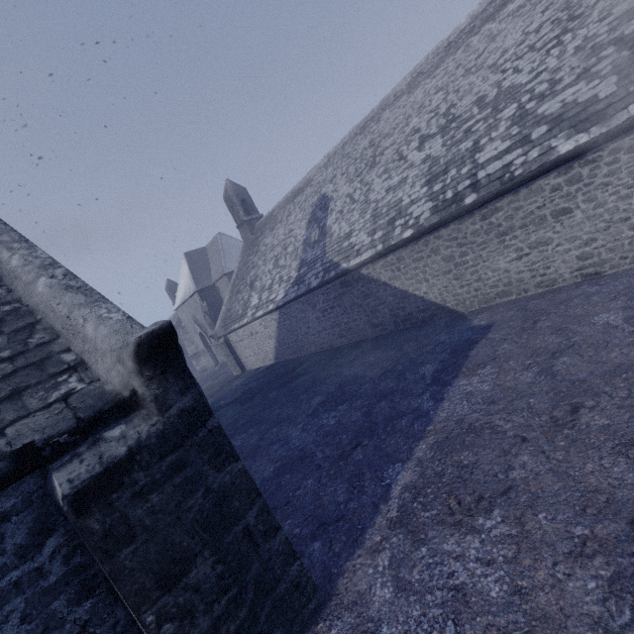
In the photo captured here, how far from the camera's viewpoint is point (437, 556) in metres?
3.17

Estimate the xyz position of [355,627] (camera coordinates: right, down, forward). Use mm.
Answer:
(352, 2870, 2930)

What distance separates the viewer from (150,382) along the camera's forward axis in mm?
2775

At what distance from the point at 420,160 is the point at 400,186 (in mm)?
1002

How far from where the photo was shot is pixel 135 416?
110 inches

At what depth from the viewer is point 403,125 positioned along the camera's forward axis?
1275 centimetres

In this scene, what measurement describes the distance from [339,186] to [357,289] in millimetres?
5962

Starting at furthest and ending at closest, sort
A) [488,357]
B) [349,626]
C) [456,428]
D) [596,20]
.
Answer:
[596,20] → [488,357] → [456,428] → [349,626]

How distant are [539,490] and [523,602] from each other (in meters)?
1.13

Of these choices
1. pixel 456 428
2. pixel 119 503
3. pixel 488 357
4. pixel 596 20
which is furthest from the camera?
pixel 596 20

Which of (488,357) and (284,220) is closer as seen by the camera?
(488,357)

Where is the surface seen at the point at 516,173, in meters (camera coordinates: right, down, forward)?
(4.78, -3.43, 7.59)

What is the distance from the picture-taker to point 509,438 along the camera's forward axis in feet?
13.6

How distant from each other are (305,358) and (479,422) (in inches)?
440

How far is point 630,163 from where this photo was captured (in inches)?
252

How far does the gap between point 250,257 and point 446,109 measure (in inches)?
591

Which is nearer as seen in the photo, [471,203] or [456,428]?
[456,428]

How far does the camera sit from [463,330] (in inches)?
335

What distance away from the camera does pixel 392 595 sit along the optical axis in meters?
3.03

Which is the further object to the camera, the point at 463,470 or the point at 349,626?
the point at 463,470

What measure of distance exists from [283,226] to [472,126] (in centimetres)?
1177

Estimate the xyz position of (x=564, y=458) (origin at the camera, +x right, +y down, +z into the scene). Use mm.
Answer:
(2714, 1550, 3480)

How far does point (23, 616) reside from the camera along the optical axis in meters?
2.27
